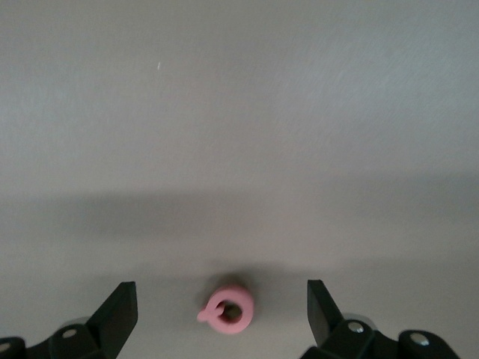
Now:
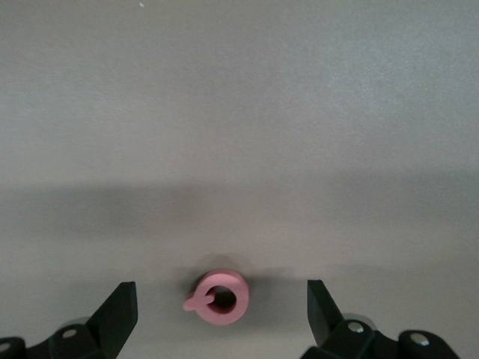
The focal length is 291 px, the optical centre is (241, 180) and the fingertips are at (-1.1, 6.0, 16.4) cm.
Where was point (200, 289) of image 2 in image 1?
[211, 302]
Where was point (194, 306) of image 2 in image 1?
[206, 317]
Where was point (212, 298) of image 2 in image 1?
[222, 310]
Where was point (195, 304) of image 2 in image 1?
[207, 315]
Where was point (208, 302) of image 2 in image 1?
[218, 314]
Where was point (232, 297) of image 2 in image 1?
[239, 308]
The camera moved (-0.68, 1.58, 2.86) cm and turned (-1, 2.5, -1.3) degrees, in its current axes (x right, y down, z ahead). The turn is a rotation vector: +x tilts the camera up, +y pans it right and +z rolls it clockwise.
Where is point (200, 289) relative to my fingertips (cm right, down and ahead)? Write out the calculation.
In image 1: (211, 302)
Lens distortion: small
With the camera's turn undone = (211, 302) rotated by (1, -2.5, 1.3) degrees = (196, 296)
Parallax in y = 296 - 289 = 7 px, too small to triangulate
Estimated depth: about 17.2 cm
Right of the camera = (x - centre x) * depth / focal length = (200 - 241) * 17.2 / 291 = -2.4 cm
Down from the camera = (y - centre y) * depth / focal length = (289 - 180) * 17.2 / 291 = 6.4 cm
From the fingertips = (right, down, depth) - fingertips = (-2.4, 6.4, 17.2) - (-1.1, 6.0, 16.4) = (-1.3, 0.4, 0.8) cm
Between the fingers? maybe
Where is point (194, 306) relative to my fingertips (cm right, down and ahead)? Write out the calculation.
In image 1: (206, 317)
Lens distortion: small
With the camera's turn undone = (206, 317) rotated by (1, -2.5, 1.3) degrees = (190, 311)
Parallax in y = 311 - 306 = 5 px, too small to triangulate
Estimated depth: about 17.4 cm
Right of the camera = (x - centre x) * depth / focal length = (194 - 241) * 17.4 / 291 = -2.8 cm
Down from the camera = (y - centre y) * depth / focal length = (306 - 180) * 17.4 / 291 = 7.5 cm
From the fingertips = (right, down, depth) - fingertips = (-2.8, 7.5, 17.4) - (-1.1, 6.0, 16.4) = (-1.7, 1.5, 1.0) cm
Between the fingers? maybe
